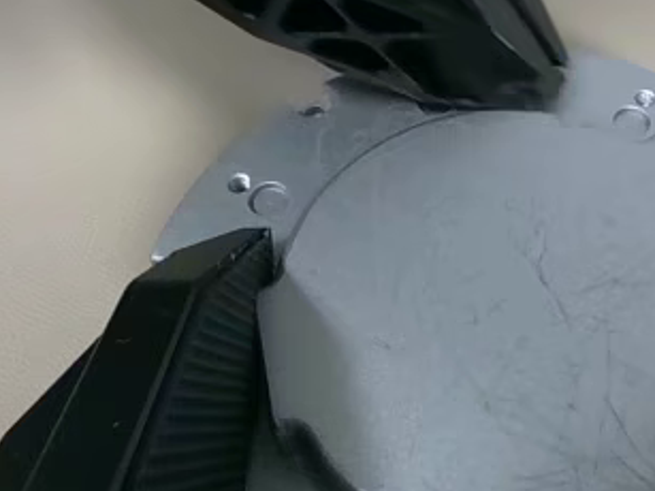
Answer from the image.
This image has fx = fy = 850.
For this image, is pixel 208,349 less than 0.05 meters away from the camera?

No.

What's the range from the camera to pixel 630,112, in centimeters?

10.9

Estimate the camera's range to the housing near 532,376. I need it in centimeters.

8.7

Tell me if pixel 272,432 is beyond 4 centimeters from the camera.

Yes.

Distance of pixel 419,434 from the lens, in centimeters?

8.5

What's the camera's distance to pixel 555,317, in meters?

0.090

